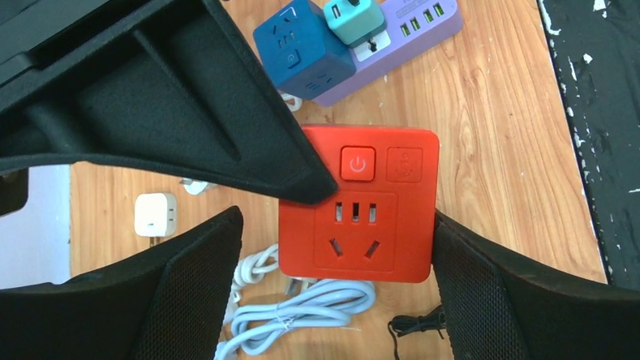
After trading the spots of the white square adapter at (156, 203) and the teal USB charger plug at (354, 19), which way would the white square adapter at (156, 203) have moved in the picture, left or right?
Right.

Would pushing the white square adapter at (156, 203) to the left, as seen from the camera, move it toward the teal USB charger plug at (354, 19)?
No.

